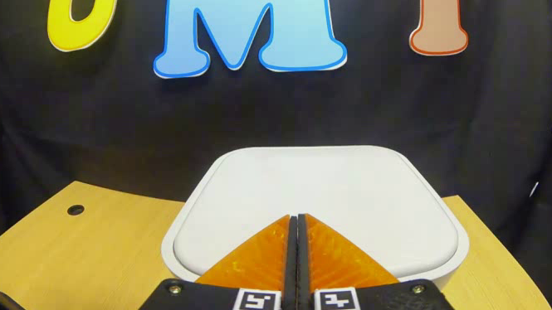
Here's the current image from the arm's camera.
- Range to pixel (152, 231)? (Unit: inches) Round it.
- Roughly 21 in
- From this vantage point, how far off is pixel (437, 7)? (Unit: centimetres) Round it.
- Roughly 35 cm
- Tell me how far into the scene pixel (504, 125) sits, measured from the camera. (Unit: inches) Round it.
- Roughly 17 in
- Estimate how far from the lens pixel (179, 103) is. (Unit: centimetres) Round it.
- Roughly 48 cm
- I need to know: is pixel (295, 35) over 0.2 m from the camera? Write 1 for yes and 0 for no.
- 1
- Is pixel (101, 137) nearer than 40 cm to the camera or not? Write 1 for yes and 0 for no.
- 0
